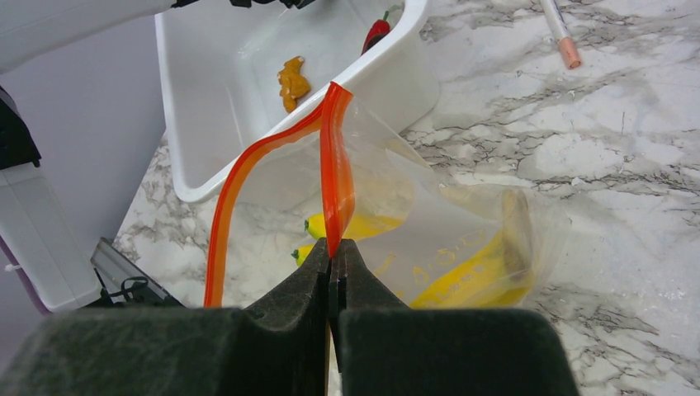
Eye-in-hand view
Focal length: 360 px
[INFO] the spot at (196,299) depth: 53.0 cm
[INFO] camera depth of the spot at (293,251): 46.1 cm
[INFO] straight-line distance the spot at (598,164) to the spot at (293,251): 34.2 cm
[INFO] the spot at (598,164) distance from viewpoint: 31.3 cm
